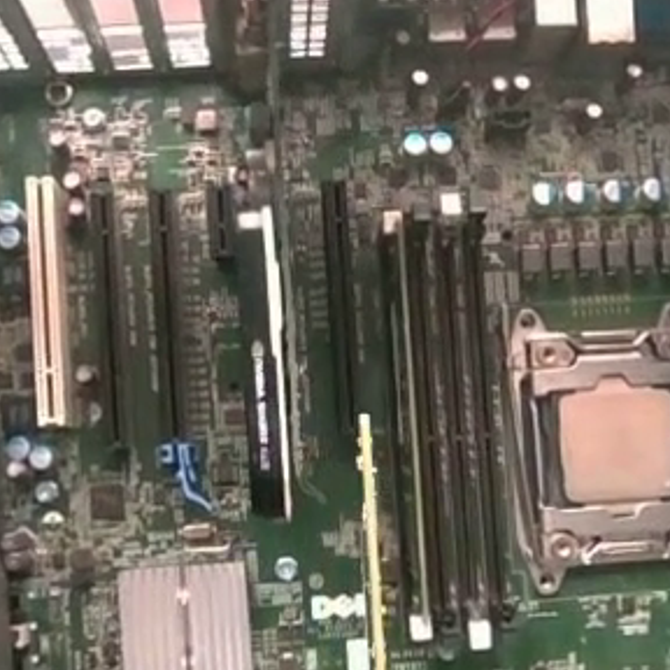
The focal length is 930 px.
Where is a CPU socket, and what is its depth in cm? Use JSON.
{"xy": [619, 445], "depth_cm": 33.0}
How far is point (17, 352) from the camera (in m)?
0.324
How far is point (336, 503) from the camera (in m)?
0.331
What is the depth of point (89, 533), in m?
0.325
